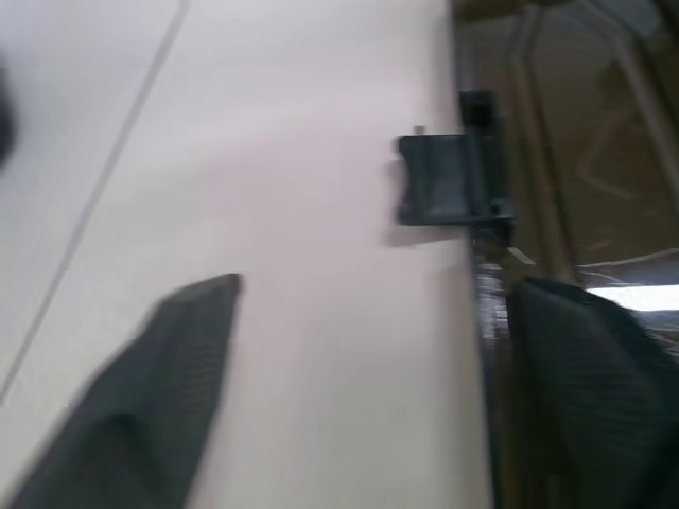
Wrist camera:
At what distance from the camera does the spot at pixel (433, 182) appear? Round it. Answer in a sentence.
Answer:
It's about 0.13 m away.
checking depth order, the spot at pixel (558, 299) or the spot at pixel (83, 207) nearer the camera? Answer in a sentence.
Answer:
I'd say the spot at pixel (558, 299).
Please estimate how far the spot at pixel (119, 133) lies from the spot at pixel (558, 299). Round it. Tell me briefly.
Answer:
Around 0.20 m.
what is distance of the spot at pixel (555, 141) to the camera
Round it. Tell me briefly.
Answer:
Close to 0.13 m.
